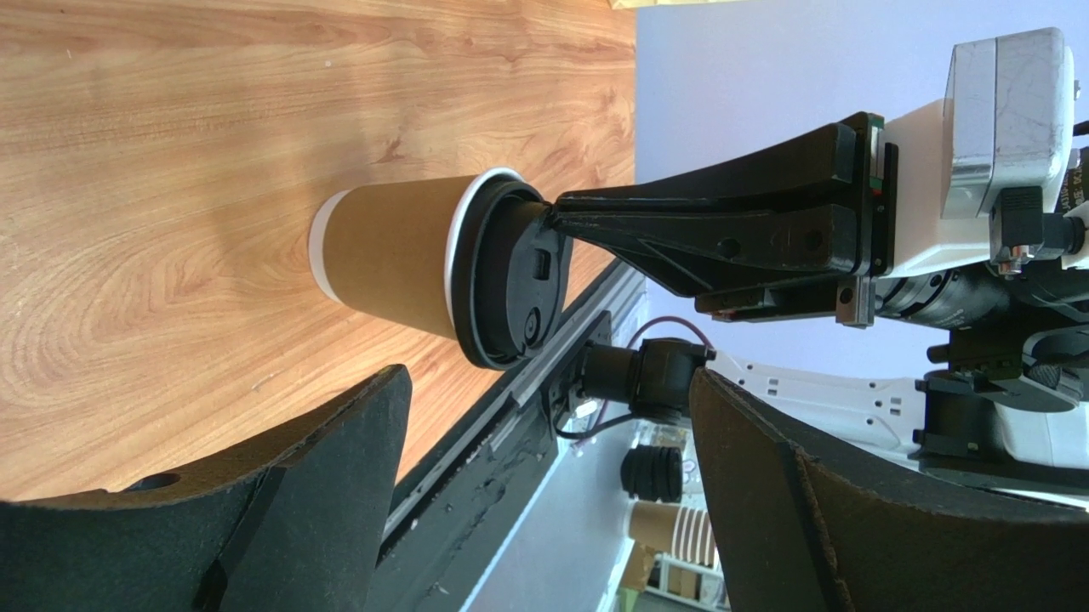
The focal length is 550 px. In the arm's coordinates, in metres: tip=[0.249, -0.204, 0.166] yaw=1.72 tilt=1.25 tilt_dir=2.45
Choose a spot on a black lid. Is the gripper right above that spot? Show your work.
Black lid: pixel (512, 253)
Spot straight below the gripper: (174, 324)
Gap right in the image ~ 0.071 m
Gap up in the image ~ 0.027 m
Image right, in the arm's axes = (cos(yaw), sin(yaw)) = (cos(1.72), sin(1.72)) = (-0.149, 0.989)
Image up, in the arm's axes = (-sin(yaw), cos(yaw)) = (-0.989, -0.149)
Move = gap right * image right + gap up * image up = 0.071 * (-0.149, 0.989) + 0.027 * (-0.989, -0.149) = (-0.037, 0.066) m
New position = tip + move = (0.249, -0.204) + (-0.037, 0.066) = (0.212, -0.138) m
Length of the move = sqrt((-0.037)**2 + 0.066**2) = 0.076 m
Lined up (within 0.02 m)? 0.076 >= 0.02, so no
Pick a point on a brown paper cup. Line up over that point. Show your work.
Brown paper cup: pixel (387, 226)
Spot straight below the gripper: (174, 324)
Gap right in the image ~ 0.063 m
Gap up in the image ~ 0.037 m
Image right, in the arm's axes = (cos(yaw), sin(yaw)) = (cos(1.72), sin(1.72)) = (-0.149, 0.989)
Image up, in the arm's axes = (-sin(yaw), cos(yaw)) = (-0.989, -0.149)
Move = gap right * image right + gap up * image up = 0.063 * (-0.149, 0.989) + 0.037 * (-0.989, -0.149) = (-0.046, 0.057) m
New position = tip + move = (0.249, -0.204) + (-0.046, 0.057) = (0.203, -0.147) m
Length of the move = sqrt((-0.046)**2 + 0.057**2) = 0.073 m
Lined up to begin with (within 0.02 m)? 0.073 >= 0.02, so no
